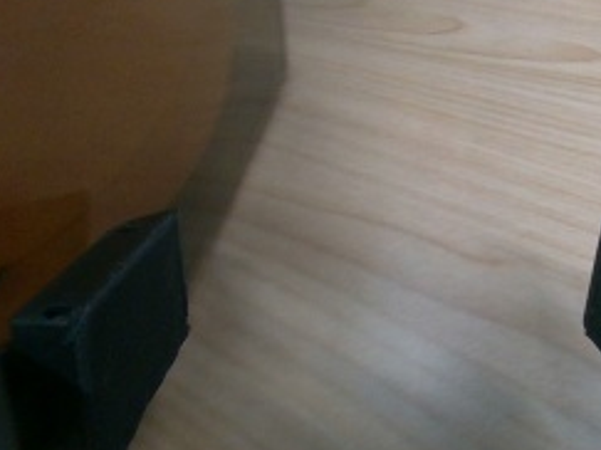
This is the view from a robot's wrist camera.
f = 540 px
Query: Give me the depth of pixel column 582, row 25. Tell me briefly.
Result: Pixel column 582, row 25 has a depth from the camera of 18.7 cm.
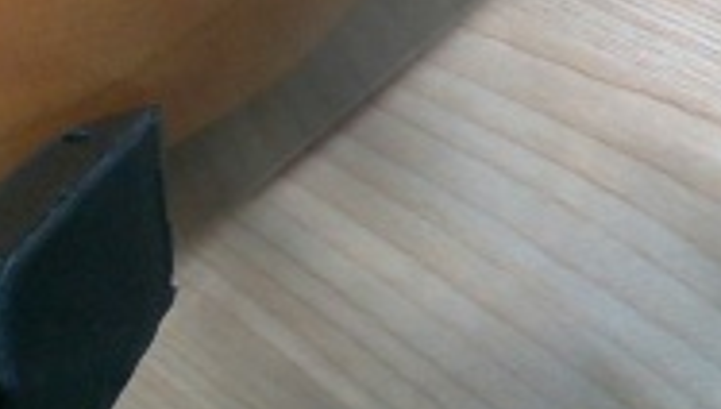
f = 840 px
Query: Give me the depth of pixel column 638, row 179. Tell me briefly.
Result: Pixel column 638, row 179 has a depth from the camera of 14.1 cm.
